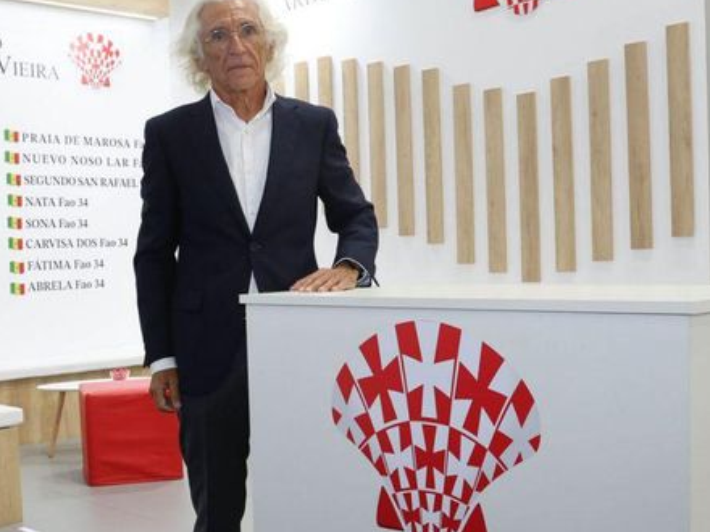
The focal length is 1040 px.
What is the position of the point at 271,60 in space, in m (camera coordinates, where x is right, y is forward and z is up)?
(-0.18, 2.29, 0.45)

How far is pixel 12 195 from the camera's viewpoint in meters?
6.06

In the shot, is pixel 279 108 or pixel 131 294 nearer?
pixel 279 108

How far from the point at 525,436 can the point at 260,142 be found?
3.29 feet

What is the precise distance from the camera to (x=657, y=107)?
484 centimetres

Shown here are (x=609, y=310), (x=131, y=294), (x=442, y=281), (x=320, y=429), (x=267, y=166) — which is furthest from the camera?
(x=131, y=294)

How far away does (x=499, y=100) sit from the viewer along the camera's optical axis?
526cm

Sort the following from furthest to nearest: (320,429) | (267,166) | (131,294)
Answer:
1. (131,294)
2. (267,166)
3. (320,429)

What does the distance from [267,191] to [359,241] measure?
23cm

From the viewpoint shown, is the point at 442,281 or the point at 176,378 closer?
the point at 176,378

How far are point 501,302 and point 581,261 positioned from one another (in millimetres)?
3608

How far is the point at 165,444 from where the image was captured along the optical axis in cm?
494

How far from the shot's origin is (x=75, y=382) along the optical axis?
5564mm

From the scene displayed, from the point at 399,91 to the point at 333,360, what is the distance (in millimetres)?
4110

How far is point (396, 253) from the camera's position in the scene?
5717 millimetres

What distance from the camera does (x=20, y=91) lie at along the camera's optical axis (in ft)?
20.2

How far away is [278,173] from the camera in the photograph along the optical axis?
7.18 ft

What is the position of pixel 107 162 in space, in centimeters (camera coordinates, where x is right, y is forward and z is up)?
(-159, 660, 67)

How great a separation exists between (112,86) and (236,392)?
4913 millimetres

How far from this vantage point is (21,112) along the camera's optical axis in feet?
20.2

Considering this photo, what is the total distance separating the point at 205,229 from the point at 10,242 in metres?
4.22

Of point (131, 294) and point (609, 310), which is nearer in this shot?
point (609, 310)

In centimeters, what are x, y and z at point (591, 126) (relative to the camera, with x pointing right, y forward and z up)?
(108, 495, 64)
